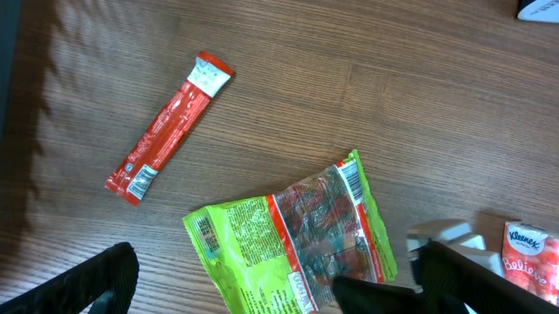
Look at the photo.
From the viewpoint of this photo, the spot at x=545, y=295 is 0.288 metres away.
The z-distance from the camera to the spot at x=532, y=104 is 0.295 metres.
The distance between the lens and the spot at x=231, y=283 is 0.263 metres.
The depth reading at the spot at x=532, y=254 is 0.290 metres.
